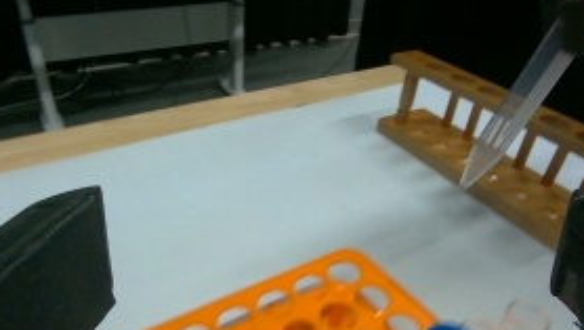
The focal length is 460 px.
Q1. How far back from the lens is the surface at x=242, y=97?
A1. 0.596 m

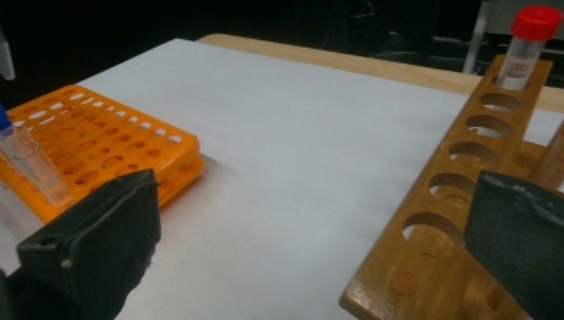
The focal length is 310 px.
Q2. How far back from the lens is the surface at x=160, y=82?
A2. 0.484 m

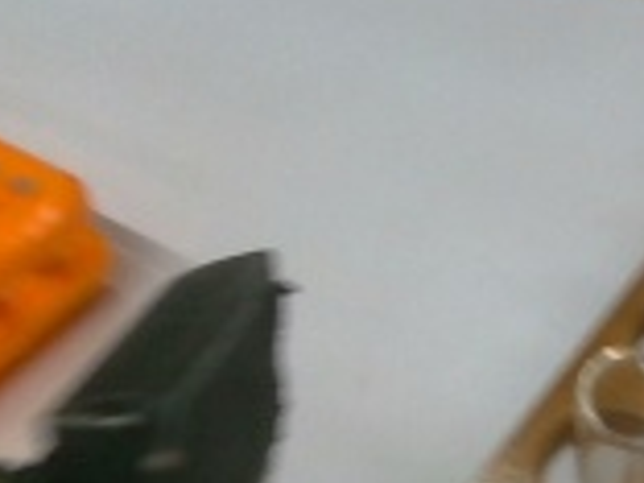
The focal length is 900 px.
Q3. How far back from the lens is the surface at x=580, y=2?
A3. 0.408 m

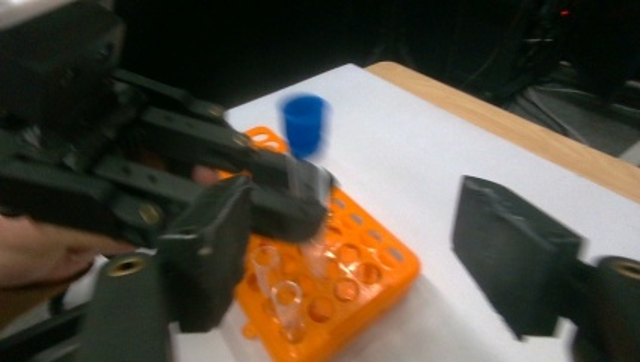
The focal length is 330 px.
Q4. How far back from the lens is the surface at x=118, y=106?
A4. 0.149 m

